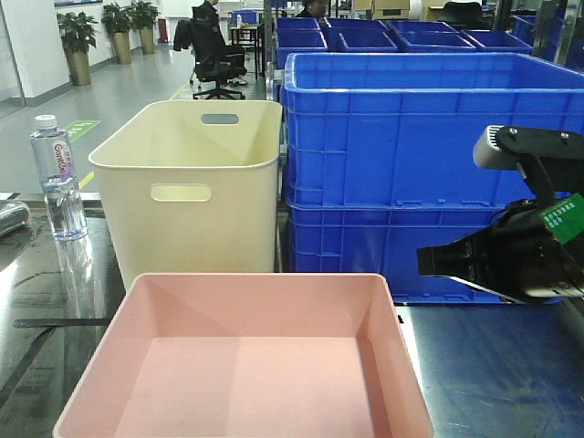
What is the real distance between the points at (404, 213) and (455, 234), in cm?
8.4
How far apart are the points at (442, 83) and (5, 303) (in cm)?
83.0
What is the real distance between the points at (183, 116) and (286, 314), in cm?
48.7
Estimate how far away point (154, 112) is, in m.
0.861
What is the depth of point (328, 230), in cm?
63.8
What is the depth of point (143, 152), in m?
0.800
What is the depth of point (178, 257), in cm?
62.8
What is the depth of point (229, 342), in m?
0.612
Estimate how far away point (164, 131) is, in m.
0.890
